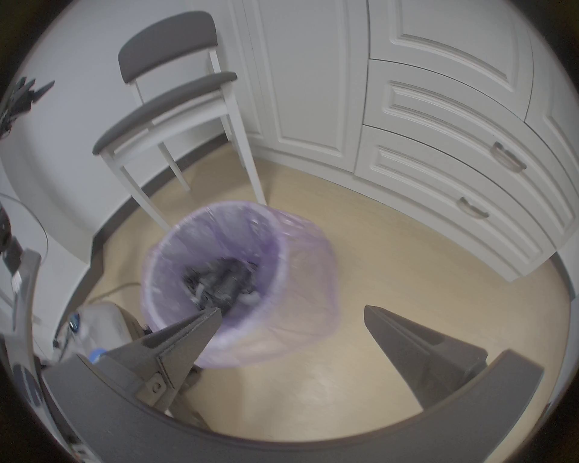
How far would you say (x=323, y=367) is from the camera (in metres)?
0.278

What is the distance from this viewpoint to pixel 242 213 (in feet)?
0.856

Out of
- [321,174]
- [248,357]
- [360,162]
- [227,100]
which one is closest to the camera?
[227,100]

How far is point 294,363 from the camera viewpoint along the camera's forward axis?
0.291m

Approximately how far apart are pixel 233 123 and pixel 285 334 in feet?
1.721

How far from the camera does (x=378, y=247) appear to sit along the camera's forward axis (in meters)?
0.435

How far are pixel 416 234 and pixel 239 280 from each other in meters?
0.553

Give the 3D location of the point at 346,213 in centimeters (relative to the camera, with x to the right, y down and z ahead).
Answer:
(20.0, -6.4, 52.6)

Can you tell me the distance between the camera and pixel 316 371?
274 millimetres

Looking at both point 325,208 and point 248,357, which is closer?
point 248,357

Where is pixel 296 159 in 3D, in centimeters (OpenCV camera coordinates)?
(3.2, -32.5, 66.1)

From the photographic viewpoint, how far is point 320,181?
645 millimetres

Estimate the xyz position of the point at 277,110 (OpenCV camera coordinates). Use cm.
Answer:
(-4.6, -47.0, 51.3)

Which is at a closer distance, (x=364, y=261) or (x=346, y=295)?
(x=346, y=295)

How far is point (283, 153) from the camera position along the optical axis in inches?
27.04

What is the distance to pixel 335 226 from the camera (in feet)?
1.644

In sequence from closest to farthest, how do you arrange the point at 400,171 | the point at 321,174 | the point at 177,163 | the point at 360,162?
the point at 400,171 < the point at 360,162 < the point at 321,174 < the point at 177,163

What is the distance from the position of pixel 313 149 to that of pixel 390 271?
1.629 feet

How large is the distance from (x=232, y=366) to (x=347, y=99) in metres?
0.764

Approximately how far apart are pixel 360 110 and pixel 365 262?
43.1 centimetres

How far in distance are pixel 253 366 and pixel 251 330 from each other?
258 mm

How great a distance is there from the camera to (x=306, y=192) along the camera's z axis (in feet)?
2.011

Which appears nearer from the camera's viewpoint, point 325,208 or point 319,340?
point 319,340
